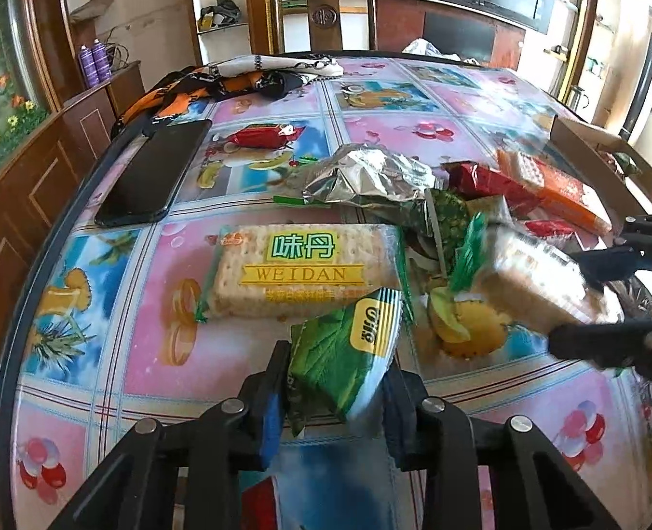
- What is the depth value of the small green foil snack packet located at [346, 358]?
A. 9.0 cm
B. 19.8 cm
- A
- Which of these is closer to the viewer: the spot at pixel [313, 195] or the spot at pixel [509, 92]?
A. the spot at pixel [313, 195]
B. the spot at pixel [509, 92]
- A
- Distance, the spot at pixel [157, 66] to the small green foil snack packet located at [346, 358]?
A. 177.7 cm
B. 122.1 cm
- A
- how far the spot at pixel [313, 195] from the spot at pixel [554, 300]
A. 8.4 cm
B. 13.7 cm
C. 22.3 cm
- B
